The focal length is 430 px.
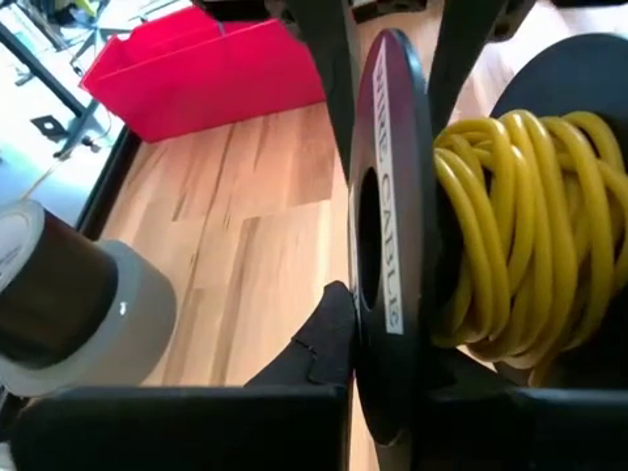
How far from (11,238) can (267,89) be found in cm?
28.1

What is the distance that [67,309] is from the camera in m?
0.293

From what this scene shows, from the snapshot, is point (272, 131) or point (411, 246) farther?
point (272, 131)

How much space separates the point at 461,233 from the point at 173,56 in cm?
42.8

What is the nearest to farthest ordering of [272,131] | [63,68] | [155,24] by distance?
[272,131] < [155,24] < [63,68]

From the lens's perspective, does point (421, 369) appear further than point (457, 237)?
No

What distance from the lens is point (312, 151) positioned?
42.5cm

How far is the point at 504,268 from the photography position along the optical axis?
7.8 centimetres

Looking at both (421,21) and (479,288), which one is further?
(421,21)

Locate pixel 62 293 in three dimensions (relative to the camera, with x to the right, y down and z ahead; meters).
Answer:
(-0.174, 0.040, 0.288)

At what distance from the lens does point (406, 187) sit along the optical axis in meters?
0.063

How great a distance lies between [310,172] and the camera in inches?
16.03

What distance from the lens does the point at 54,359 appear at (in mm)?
304

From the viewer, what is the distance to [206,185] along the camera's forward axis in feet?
1.497

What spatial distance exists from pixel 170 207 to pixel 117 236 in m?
0.068

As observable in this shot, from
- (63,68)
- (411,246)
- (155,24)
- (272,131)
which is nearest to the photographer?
(411,246)

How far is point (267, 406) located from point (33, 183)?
3.053m

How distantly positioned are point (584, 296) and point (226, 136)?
459mm

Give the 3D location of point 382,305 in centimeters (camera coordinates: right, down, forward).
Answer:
(1.2, 1.2, 7.4)

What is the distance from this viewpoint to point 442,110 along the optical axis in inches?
6.37

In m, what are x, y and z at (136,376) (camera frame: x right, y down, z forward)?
(-0.139, 0.110, 0.328)

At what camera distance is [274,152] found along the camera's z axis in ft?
1.464

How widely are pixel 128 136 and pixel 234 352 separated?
1.210 ft
